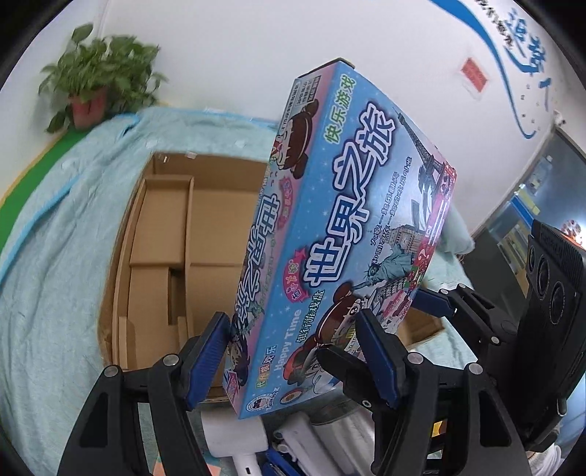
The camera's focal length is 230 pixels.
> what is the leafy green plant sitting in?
a reddish pot
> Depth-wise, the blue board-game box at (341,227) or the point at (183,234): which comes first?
The blue board-game box.
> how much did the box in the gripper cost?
can't tell from the photo
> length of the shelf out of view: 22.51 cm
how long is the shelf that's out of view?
22.51 cm
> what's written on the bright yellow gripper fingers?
the gripper fingers are black, not yellow
